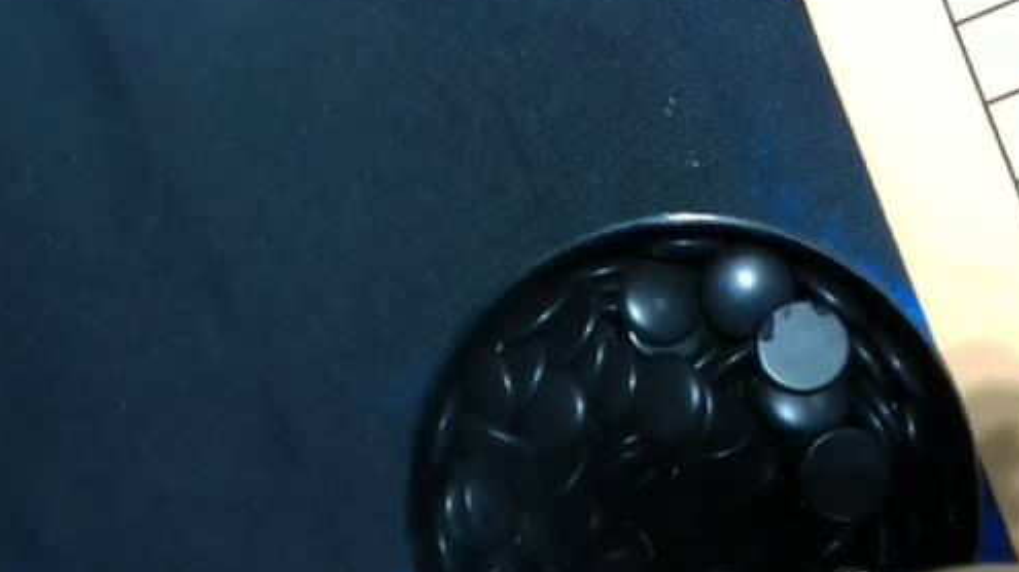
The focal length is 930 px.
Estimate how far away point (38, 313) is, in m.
0.264
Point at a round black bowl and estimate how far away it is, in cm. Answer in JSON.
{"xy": [762, 535], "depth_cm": 21.9}
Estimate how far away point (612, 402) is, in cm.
21.8
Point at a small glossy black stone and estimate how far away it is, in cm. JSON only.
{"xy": [657, 291], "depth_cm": 21.7}
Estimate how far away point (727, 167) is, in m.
0.255
